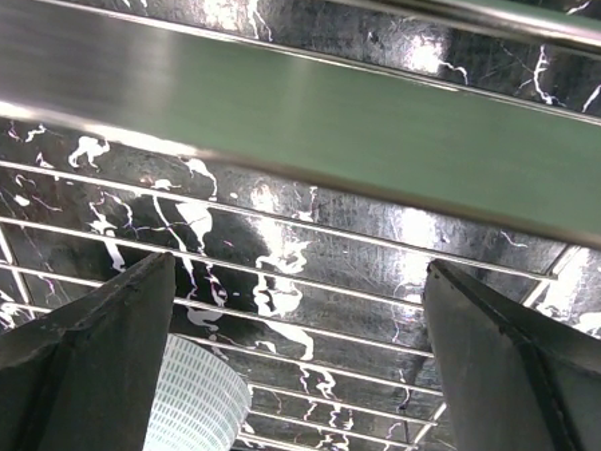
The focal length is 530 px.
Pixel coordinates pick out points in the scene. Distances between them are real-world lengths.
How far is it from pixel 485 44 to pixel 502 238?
7.8cm

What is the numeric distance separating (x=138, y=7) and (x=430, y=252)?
13.3 centimetres

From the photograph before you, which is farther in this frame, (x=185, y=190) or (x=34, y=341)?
(x=185, y=190)

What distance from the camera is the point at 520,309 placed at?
0.336 ft

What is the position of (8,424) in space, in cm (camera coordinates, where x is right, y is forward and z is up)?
(-3.8, 6.8, -2.6)

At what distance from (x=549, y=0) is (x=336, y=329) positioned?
174mm

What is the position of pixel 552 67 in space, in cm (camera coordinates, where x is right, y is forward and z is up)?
(6.9, 14.1, 4.3)

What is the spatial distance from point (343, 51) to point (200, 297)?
0.151 metres

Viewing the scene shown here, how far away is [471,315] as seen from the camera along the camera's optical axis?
4.25 inches

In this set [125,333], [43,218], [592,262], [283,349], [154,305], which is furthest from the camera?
[283,349]

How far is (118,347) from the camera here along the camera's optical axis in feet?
0.349

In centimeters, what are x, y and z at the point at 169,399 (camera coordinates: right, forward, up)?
(-6.0, 24.4, -8.0)

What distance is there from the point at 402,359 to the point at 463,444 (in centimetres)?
15.3

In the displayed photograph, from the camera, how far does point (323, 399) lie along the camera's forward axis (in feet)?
1.029

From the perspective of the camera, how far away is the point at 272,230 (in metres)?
0.211

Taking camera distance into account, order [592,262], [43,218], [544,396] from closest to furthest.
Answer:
1. [544,396]
2. [592,262]
3. [43,218]

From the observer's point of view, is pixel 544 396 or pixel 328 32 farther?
pixel 328 32

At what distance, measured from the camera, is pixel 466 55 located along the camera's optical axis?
0.143m

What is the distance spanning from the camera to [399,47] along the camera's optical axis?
145 millimetres

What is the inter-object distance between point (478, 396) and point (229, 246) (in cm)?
13.7

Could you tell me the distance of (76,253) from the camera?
24.8 cm

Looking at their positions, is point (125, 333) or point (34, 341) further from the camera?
point (125, 333)

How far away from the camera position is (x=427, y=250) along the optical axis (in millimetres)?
202
